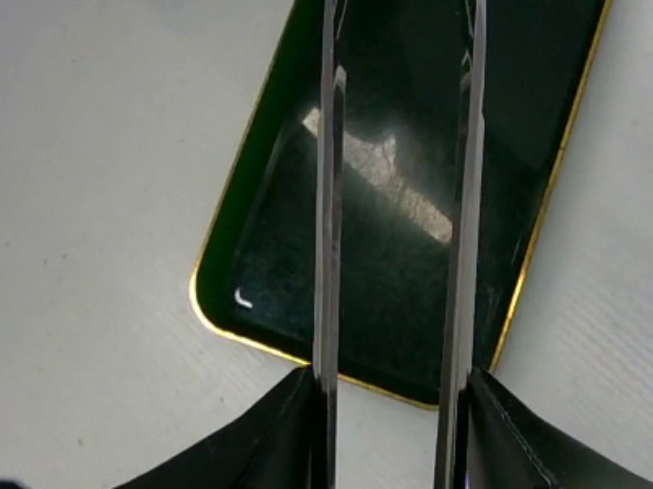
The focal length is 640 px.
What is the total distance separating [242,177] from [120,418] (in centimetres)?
16.5

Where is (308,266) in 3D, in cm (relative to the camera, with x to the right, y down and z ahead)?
(-1.0, 1.3, 37.4)

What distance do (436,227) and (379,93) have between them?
0.092 m

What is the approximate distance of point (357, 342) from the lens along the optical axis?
1.156 ft

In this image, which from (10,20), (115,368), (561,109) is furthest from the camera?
(10,20)

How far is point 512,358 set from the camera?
0.323 meters

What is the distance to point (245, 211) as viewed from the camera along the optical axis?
15.48 inches

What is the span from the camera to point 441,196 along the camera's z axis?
1.165 ft

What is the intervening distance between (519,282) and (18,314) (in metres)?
0.332

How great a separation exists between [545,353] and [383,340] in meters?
0.087

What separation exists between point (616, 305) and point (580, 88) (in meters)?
0.114

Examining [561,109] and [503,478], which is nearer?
[503,478]

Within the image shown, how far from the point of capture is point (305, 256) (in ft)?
1.235

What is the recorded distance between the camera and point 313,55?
0.407 metres

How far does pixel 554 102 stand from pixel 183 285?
0.804ft

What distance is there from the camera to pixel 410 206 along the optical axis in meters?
0.360

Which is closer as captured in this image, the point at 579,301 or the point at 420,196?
the point at 579,301

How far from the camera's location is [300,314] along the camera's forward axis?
36.9 cm

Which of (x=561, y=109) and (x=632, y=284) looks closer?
(x=632, y=284)

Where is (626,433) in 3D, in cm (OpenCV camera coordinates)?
(14.7, 9.3, 29.4)

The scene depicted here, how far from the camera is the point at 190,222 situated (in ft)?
1.358

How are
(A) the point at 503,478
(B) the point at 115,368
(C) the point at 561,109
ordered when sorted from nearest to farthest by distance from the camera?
(A) the point at 503,478
(C) the point at 561,109
(B) the point at 115,368

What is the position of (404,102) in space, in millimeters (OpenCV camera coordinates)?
(46, -83, 377)
